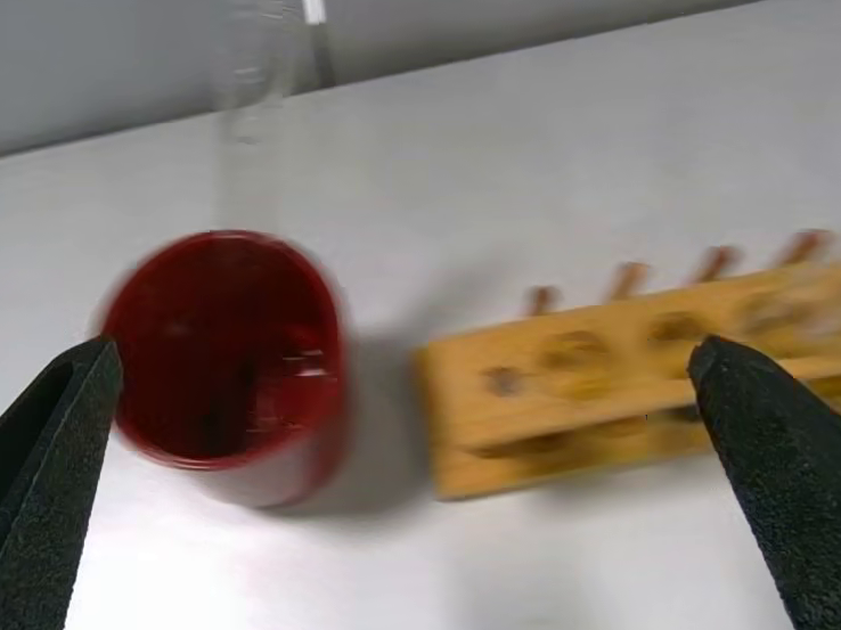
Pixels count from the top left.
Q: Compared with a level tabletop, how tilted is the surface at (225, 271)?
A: 84°
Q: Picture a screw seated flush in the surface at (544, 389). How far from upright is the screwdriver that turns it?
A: 5°
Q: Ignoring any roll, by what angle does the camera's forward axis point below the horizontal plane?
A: 64°
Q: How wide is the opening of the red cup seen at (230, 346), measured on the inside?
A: 7.5 cm
